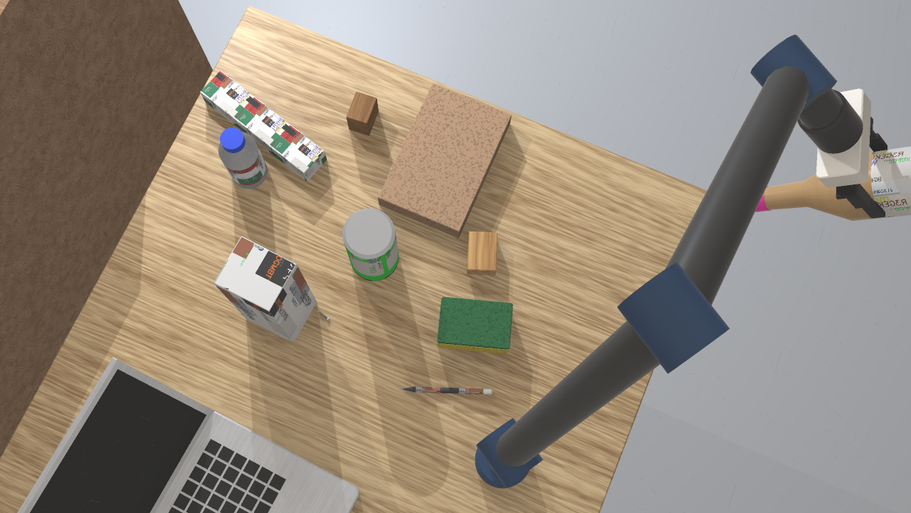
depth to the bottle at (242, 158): 127 cm
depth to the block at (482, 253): 131 cm
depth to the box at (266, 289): 112 cm
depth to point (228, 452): 125 cm
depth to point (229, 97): 136 cm
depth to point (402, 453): 126 cm
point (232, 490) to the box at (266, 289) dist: 29 cm
